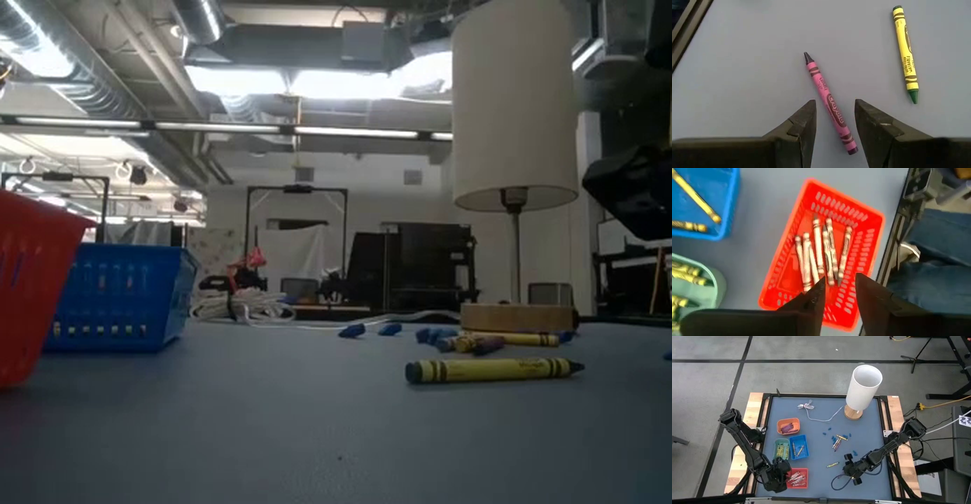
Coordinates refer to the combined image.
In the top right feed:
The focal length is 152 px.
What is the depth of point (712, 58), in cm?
14.4
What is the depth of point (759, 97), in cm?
13.3
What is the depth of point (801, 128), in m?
0.065
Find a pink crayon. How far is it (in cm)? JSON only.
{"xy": [828, 100], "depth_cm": 12.7}
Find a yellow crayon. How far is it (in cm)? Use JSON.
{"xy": [905, 53], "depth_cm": 13.2}
